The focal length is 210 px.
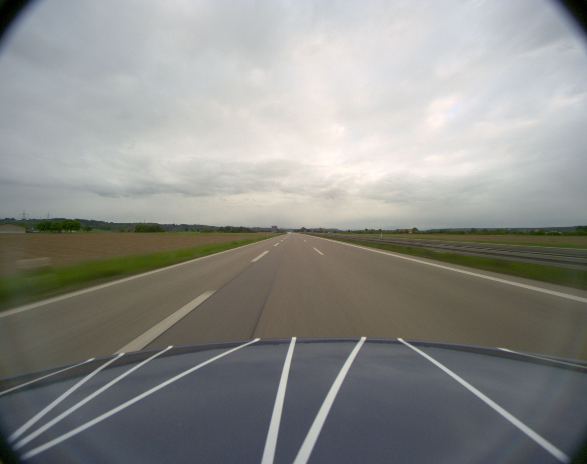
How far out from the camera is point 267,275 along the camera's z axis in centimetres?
805

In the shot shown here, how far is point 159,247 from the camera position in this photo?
36043 mm

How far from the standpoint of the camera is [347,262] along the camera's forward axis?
10.6 meters

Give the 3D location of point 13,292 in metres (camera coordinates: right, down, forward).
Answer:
(-6.67, 1.38, 4.88)

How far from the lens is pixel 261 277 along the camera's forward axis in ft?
25.1

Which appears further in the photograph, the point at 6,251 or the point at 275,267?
the point at 6,251

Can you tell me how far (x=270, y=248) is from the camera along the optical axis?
20.9m

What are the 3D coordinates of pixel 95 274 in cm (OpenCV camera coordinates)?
(-693, 141, 717)

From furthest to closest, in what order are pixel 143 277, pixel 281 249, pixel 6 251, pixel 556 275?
pixel 6 251
pixel 281 249
pixel 143 277
pixel 556 275

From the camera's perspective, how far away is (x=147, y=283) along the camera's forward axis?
7.21 meters

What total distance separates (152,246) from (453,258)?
146 ft

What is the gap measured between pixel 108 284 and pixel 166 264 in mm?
3247

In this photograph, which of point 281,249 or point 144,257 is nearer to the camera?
point 144,257

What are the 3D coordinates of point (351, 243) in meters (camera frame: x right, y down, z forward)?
(6.71, 1.06, 24.53)

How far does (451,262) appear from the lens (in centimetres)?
950

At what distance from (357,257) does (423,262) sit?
10.7ft

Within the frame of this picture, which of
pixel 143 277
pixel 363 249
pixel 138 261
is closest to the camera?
pixel 143 277

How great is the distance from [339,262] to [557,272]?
22.4 ft

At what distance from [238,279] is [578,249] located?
26301mm

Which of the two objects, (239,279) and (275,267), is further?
(275,267)

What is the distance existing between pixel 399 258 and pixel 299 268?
5.95 m

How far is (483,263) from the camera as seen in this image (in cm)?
844

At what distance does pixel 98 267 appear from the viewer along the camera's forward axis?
29.5 ft
